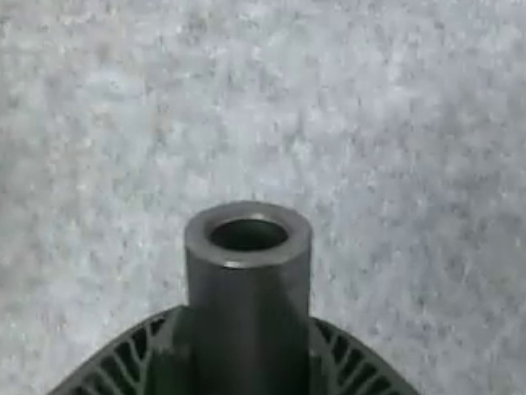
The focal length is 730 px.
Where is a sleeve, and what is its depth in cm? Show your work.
Position in the image: (247, 286)
Endpoints: (195, 325), (307, 325)
Size in the image = 307 − 195 = 112 px
Real size ≈ 1.8 cm
Depth = focal length × real size ÷ size in the image = 730 × 1.8 ÷ 112 = 11.7 cm
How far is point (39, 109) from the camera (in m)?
0.300
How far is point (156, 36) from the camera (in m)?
0.310
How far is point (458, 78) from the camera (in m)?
0.297
